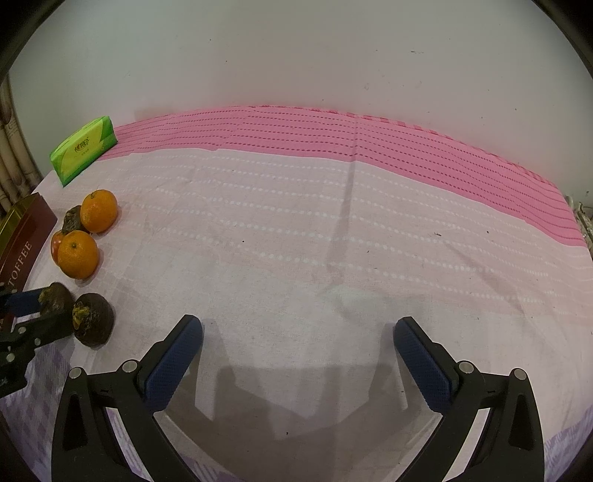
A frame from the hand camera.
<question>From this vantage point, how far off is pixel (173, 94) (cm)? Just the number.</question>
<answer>29.6</answer>
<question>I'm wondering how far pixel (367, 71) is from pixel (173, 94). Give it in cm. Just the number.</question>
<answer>33.1</answer>
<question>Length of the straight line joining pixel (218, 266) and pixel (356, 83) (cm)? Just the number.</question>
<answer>30.2</answer>
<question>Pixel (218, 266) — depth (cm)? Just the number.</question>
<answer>13.2</answer>
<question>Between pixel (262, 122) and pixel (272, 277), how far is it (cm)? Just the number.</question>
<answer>22.5</answer>
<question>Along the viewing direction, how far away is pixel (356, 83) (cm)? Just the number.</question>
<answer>25.0</answer>
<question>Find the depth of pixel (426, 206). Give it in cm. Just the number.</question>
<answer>16.8</answer>
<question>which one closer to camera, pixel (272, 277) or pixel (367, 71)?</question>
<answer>pixel (272, 277)</answer>
